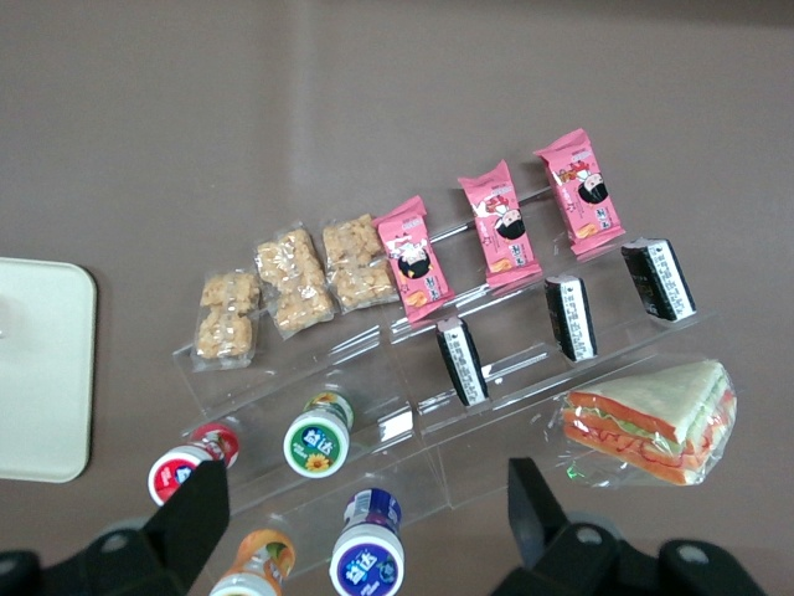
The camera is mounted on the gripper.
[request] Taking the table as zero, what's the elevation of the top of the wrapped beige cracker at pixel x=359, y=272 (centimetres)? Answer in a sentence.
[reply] The top of the wrapped beige cracker at pixel x=359, y=272 is 6.1cm above the table.
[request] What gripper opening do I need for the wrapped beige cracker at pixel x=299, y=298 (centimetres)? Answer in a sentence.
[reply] The physical width of the wrapped beige cracker at pixel x=299, y=298 comes out to 6.4cm.
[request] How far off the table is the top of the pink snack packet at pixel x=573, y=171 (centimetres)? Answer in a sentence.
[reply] Measured up from the table, the highest point of the pink snack packet at pixel x=573, y=171 is at 6.7cm.
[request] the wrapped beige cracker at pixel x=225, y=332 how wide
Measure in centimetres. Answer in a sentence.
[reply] Edge to edge, the wrapped beige cracker at pixel x=225, y=332 spans 6.5cm.
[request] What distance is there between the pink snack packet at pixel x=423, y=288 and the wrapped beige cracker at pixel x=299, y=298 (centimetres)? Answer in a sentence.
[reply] A straight line from the pink snack packet at pixel x=423, y=288 to the wrapped beige cracker at pixel x=299, y=298 would be 13.7cm long.
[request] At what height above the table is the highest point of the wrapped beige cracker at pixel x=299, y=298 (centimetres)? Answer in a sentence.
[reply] The top of the wrapped beige cracker at pixel x=299, y=298 is 5.6cm above the table.
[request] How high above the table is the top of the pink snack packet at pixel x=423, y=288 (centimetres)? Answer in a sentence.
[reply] Measured up from the table, the highest point of the pink snack packet at pixel x=423, y=288 is at 6.8cm.
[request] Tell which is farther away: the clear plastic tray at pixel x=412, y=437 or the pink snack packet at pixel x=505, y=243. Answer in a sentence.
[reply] Of the clear plastic tray at pixel x=412, y=437 and the pink snack packet at pixel x=505, y=243, the camera is farther from the clear plastic tray.
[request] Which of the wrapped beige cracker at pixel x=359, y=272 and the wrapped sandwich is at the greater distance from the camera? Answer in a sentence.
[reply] Between the wrapped sandwich and the wrapped beige cracker at pixel x=359, y=272, the one that lies farther from the camera is the wrapped beige cracker.
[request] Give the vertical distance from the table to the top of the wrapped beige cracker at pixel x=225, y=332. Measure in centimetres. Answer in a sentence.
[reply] The top of the wrapped beige cracker at pixel x=225, y=332 is 5.9cm above the table.
